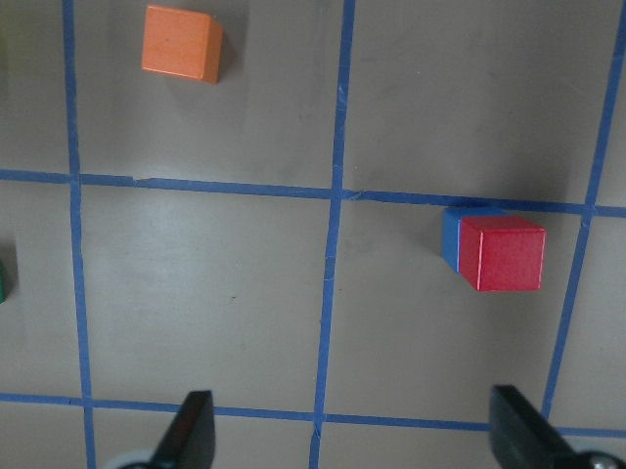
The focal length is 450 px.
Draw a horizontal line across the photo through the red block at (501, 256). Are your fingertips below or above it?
The fingertips appear below the red block at (501, 256) in the photo.
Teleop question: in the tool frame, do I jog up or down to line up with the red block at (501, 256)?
The gripper should go up.
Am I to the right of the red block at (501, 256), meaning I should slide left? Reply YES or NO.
NO
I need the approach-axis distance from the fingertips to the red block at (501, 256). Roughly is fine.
I'd say 18 cm.
